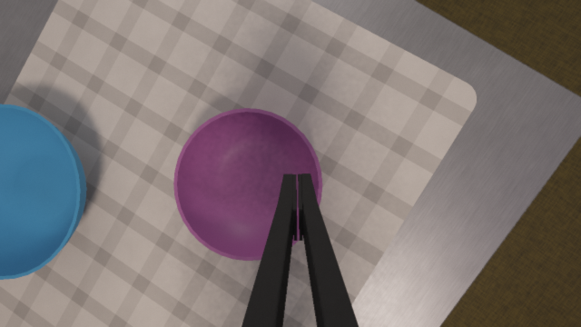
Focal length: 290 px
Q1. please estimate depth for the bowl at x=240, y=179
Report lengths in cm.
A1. About 27 cm

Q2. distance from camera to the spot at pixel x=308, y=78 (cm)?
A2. About 27 cm

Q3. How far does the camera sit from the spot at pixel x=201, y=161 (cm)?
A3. About 26 cm

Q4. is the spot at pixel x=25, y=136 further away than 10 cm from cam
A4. Yes

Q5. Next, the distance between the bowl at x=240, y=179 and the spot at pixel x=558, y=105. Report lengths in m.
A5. About 0.28 m

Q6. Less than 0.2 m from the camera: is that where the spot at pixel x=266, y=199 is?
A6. No

